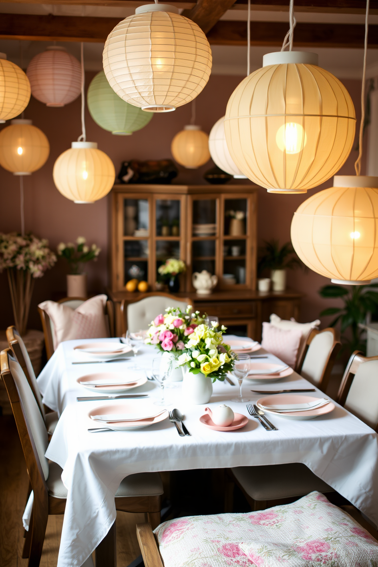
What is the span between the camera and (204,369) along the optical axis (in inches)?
81.6

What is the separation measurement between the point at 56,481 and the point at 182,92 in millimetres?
1479

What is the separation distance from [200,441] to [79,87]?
2.43 m

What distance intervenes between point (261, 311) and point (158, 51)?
3.02 meters

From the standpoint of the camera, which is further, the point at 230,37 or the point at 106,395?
the point at 230,37

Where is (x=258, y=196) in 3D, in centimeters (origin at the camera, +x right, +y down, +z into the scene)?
(63, -79, 493)

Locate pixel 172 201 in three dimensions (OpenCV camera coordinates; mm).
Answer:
(-136, -669, 4452)

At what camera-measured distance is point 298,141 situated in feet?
4.53

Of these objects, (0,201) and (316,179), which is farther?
(0,201)

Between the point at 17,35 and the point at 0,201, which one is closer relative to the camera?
the point at 17,35

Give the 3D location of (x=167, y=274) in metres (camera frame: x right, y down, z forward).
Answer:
(-0.18, -0.07, 4.45)

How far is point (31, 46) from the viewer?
405 centimetres

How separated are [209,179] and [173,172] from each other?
0.32m

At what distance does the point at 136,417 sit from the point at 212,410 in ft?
0.91

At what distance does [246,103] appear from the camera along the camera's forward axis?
1429 mm

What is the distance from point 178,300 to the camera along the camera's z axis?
12.3ft

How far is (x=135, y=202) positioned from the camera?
4.40 metres

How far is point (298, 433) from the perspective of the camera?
1899 millimetres

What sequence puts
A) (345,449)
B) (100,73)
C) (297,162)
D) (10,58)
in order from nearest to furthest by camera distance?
(297,162) → (345,449) → (100,73) → (10,58)

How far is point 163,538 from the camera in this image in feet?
5.15

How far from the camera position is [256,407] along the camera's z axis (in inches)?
84.7

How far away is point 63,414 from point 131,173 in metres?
2.67

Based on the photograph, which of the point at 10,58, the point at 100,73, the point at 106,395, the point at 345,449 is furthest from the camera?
the point at 10,58
